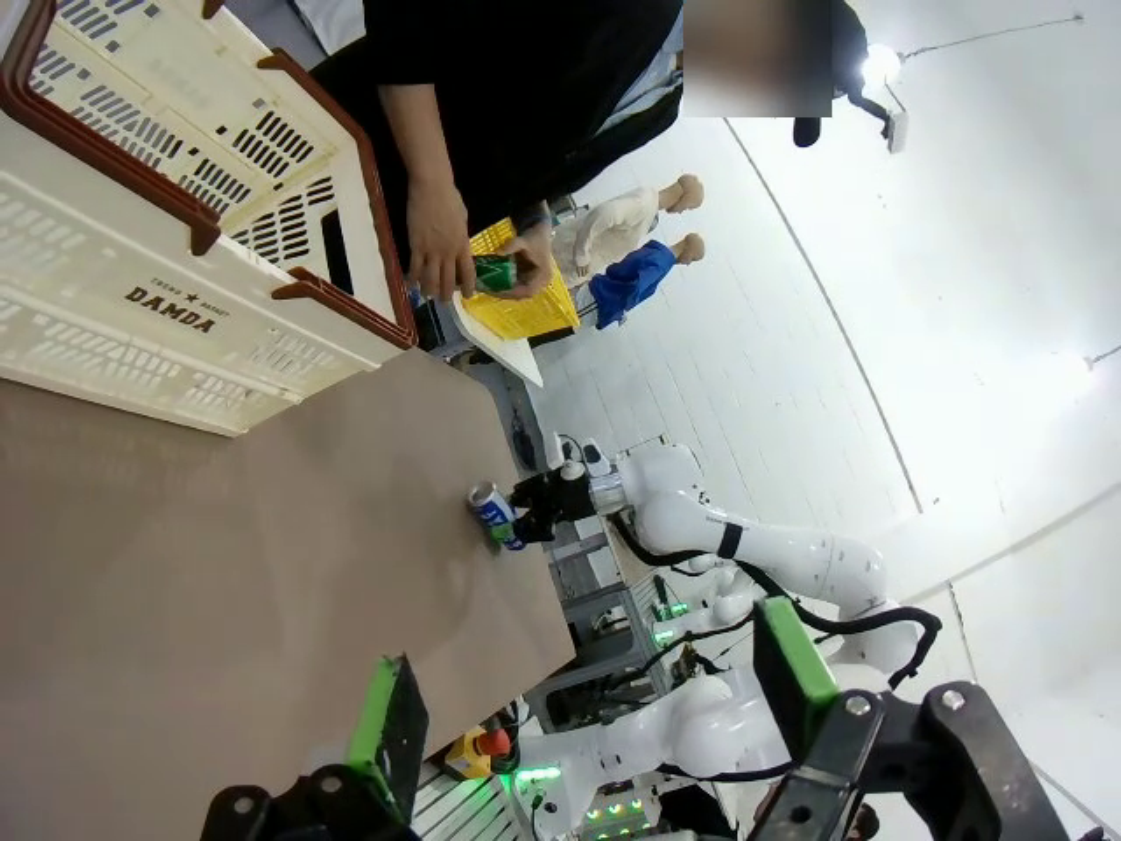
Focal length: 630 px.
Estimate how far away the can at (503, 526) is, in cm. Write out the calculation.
Physical span ≈ 13.7 cm
Edges: (474, 486), (521, 550)
Apparent span = √((521 − 474)² + (550 − 486)²) = 79 px
Depth = focal length × physical span / apparent span = 630 × 13.7 / 79 = 109.3 cm
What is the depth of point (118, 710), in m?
0.32
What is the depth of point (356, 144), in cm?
54.3
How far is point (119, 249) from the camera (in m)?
0.27
